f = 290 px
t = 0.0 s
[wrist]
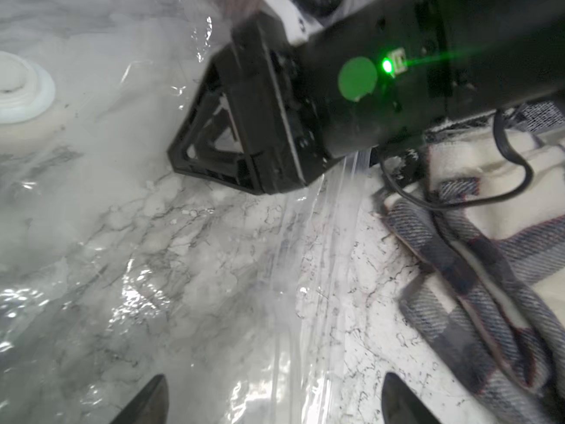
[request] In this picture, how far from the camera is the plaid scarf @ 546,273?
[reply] 22.3cm
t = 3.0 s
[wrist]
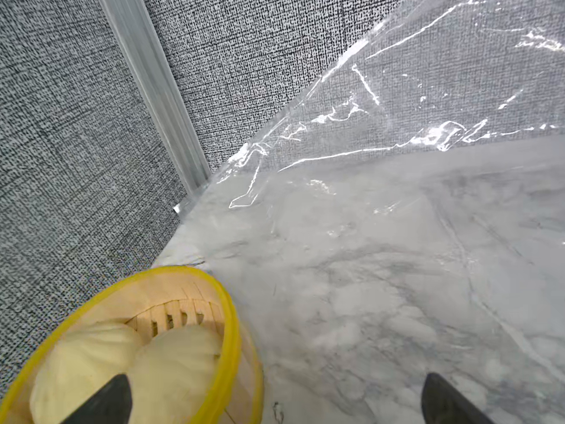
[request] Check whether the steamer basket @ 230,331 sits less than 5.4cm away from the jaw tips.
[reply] no
